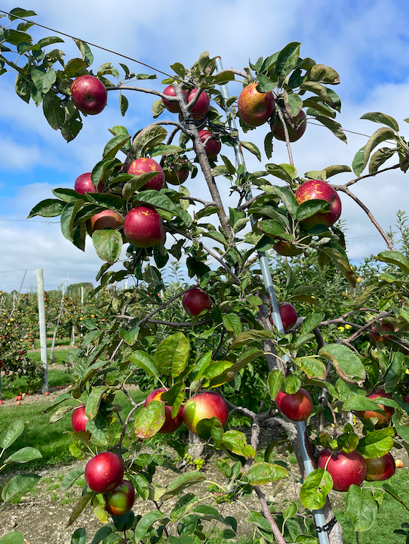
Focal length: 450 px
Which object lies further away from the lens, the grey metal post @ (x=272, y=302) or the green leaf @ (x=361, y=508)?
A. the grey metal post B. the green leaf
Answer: A
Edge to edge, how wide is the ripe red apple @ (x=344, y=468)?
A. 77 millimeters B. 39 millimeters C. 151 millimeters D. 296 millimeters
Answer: A
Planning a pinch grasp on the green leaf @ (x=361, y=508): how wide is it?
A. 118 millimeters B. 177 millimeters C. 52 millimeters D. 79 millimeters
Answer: C
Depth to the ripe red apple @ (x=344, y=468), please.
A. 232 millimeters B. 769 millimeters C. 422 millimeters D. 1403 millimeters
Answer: B
